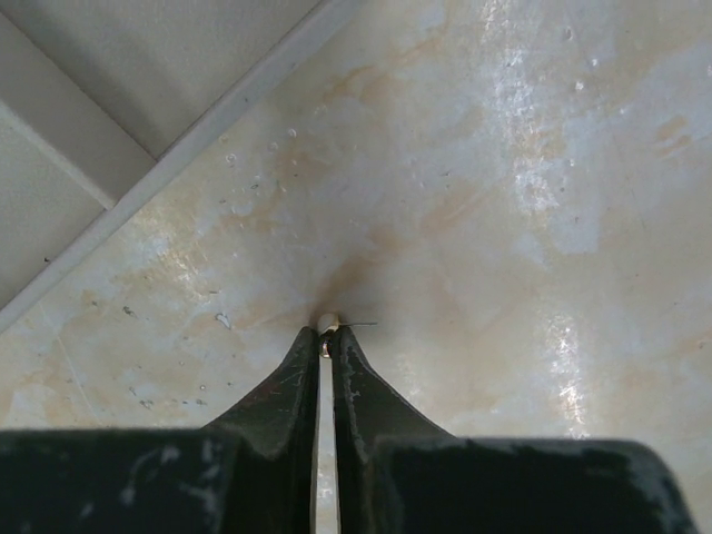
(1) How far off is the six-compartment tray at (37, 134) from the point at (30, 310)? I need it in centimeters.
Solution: ~8.3cm
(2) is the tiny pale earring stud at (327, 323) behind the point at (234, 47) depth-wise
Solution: Yes
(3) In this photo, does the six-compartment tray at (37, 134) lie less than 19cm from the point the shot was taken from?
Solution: Yes
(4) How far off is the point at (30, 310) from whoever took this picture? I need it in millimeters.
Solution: ~150mm
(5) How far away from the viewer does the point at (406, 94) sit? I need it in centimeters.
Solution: ~11.2cm
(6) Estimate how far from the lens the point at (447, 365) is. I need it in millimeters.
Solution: ~155mm
